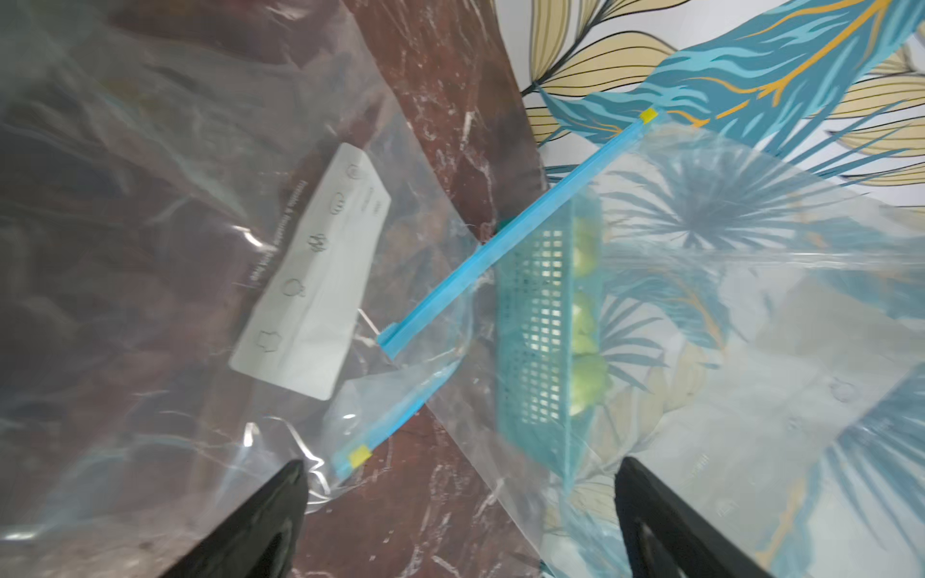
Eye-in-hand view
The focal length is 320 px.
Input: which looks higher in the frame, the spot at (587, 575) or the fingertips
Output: the fingertips
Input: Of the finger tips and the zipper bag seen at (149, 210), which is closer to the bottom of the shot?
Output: the finger tips
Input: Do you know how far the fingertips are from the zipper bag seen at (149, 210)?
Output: about 0.154 meters
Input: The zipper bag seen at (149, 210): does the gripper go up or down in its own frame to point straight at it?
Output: up
